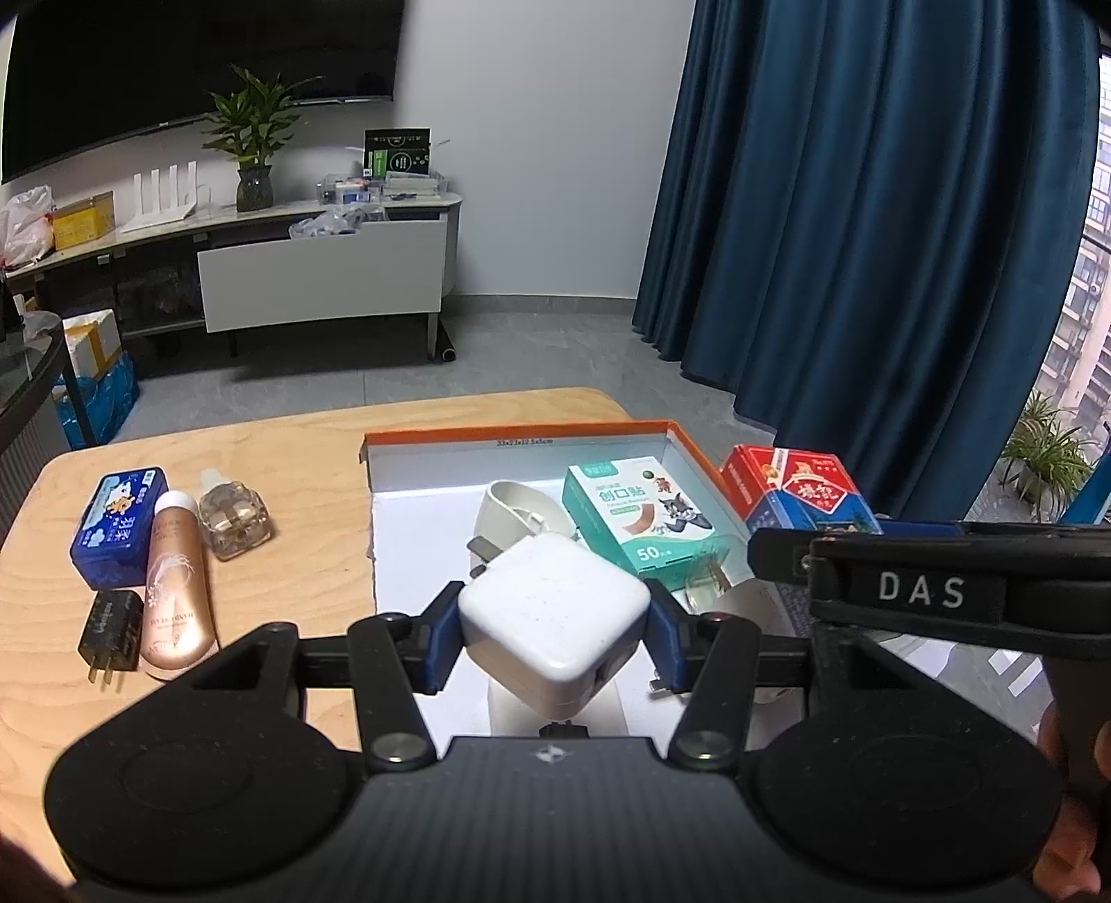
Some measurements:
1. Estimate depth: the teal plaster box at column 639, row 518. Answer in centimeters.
Maybe 30.4 centimeters.
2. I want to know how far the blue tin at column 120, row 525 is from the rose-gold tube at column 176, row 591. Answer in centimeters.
Best guess: 6.7 centimeters.
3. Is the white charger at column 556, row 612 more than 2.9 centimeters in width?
Yep
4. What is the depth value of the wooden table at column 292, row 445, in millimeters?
Approximately 372 millimeters.
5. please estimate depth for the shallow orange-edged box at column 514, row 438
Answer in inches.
Approximately 13.6 inches.
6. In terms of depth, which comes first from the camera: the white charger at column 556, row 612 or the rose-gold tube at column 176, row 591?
The white charger, it seems.
